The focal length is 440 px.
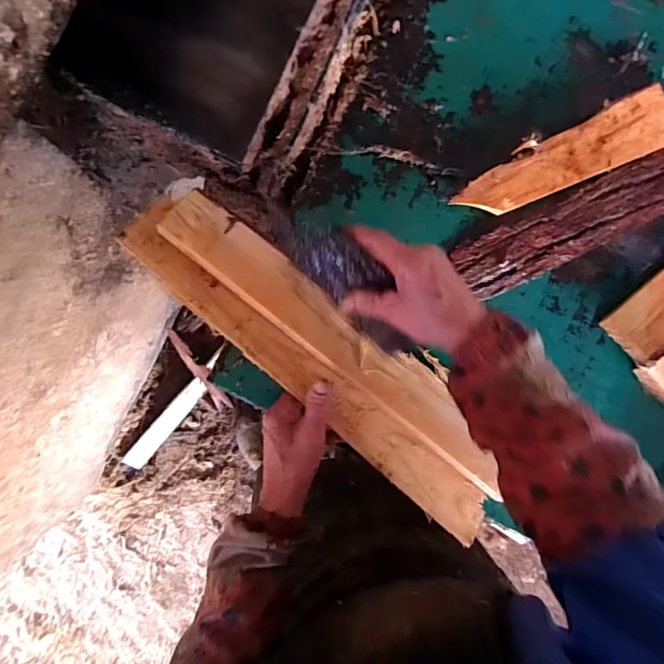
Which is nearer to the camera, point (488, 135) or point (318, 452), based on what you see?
point (318, 452)

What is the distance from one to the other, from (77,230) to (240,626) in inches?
17.65

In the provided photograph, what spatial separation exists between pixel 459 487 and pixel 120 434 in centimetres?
96.0

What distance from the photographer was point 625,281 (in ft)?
1.758

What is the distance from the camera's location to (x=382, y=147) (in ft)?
1.620

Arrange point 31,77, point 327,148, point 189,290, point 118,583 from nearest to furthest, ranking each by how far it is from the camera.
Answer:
point 31,77 → point 189,290 → point 327,148 → point 118,583

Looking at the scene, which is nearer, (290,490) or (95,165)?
(290,490)

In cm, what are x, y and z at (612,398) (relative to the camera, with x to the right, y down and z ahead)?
(33.7, 8.0, 53.0)

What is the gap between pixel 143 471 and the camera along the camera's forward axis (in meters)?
1.208

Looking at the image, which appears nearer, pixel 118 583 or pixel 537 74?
pixel 537 74

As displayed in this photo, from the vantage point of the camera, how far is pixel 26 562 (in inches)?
46.58

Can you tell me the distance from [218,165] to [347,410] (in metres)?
0.304

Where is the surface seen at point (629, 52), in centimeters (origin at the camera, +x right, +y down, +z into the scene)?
(35.9, -33.8, 53.0)

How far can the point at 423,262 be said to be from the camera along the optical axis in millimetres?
361

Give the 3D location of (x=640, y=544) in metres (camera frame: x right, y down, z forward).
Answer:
(0.215, 0.148, 0.308)

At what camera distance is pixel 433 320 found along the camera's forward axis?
0.364m

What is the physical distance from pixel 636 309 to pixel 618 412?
0.125 m

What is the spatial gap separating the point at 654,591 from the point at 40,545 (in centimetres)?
140.8

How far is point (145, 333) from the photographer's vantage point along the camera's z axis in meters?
1.004

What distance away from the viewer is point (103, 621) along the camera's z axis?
4.016ft

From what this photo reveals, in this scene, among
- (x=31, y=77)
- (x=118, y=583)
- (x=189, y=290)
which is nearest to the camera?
(x=31, y=77)

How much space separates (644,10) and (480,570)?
70.3cm

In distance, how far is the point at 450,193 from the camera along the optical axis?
0.507 metres
